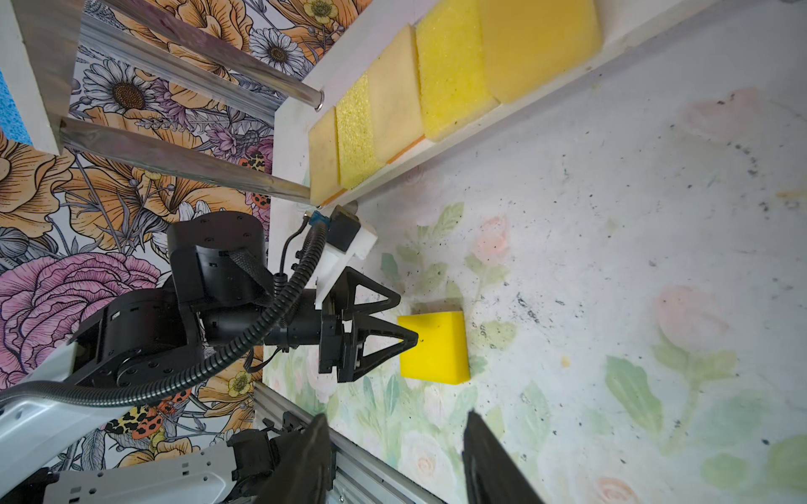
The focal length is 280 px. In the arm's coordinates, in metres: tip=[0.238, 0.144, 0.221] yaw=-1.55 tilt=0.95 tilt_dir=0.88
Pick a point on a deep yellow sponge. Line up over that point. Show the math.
Deep yellow sponge: pixel (435, 361)
Where the gripper would land: (578, 346)
Error right in the image ≈ -0.133 m
Error up in the image ≈ -0.029 m
Image right, in the arm's axes = (cos(yaw), sin(yaw)) = (cos(-1.55), sin(-1.55)) = (0.021, -1.000)
Image up, in the arm's axes = (-sin(yaw), cos(yaw)) = (1.000, 0.021)
Move = error right × image right + error up × image up = -0.133 × (0.021, -1.000) + (-0.029) × (1.000, 0.021) = (-0.032, 0.132) m
New position = tip + move = (0.238, 0.144) + (-0.032, 0.132) = (0.206, 0.276) m
Distance to move = √((-0.032)² + 0.132²) = 0.136 m
Lined up to begin with (within 0.02 m)? 0.136 ≥ 0.02, so no
